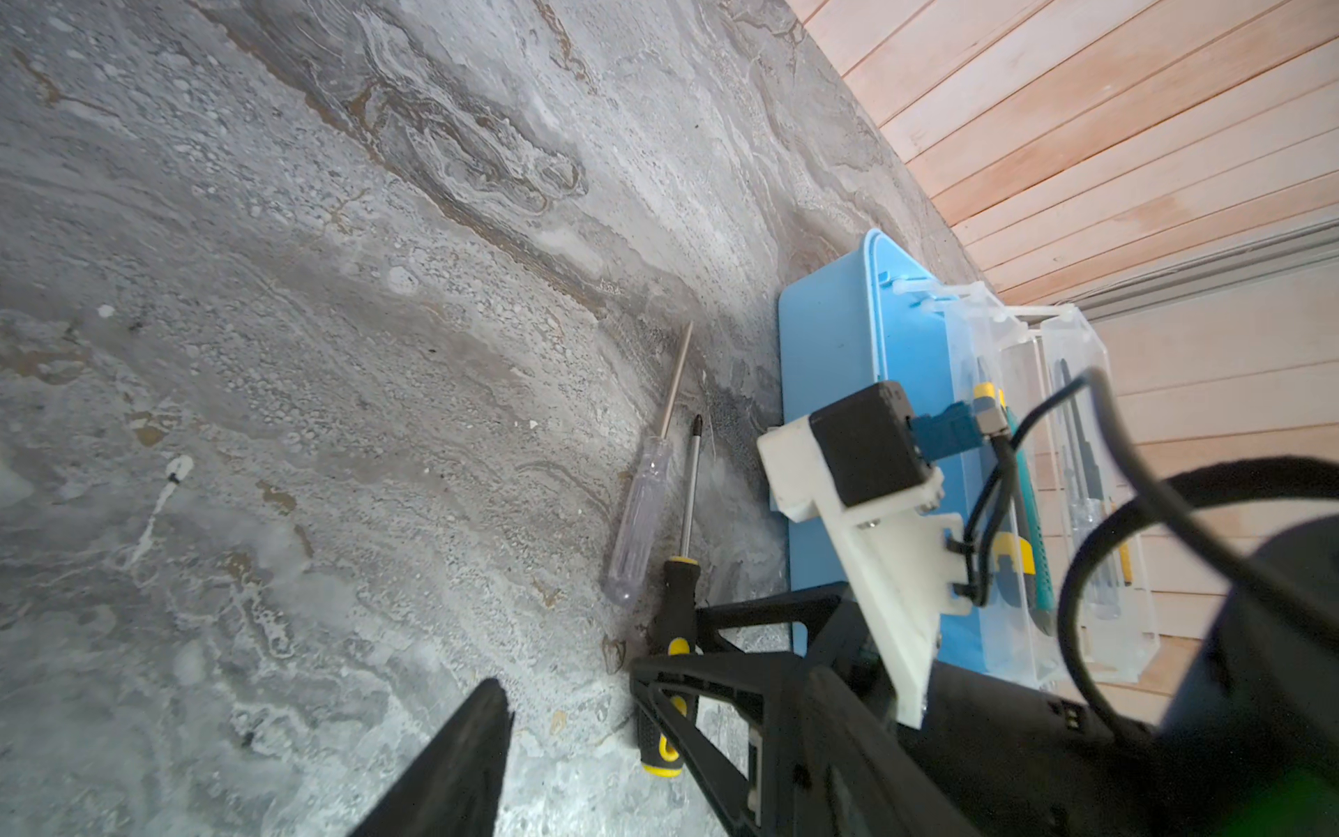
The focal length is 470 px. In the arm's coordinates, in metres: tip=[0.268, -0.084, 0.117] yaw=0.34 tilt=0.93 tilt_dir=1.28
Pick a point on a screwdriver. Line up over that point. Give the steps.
Screwdriver: pixel (676, 620)
Spot straight below the gripper: (472, 637)
Gap right in the picture ≈ 0.086 m
Gap up in the picture ≈ -0.001 m
Picture right, in the arm's axes = (cos(yaw), sin(yaw)) = (cos(0.34), sin(0.34)) = (0.943, 0.333)
Picture up, in the arm's axes = (-sin(yaw), cos(yaw)) = (-0.333, 0.943)
Move = gap right × picture right + gap up × picture up = 0.086 × (0.943, 0.333) + (-0.001) × (-0.333, 0.943) = (0.081, 0.028) m
Goal = tip + move = (0.268, -0.084) + (0.081, 0.028) = (0.349, -0.056) m
Length of the move = √(0.081² + 0.028²) = 0.086 m
Lined up to begin with (within 0.02 m)? 0.086 ≥ 0.02, so no
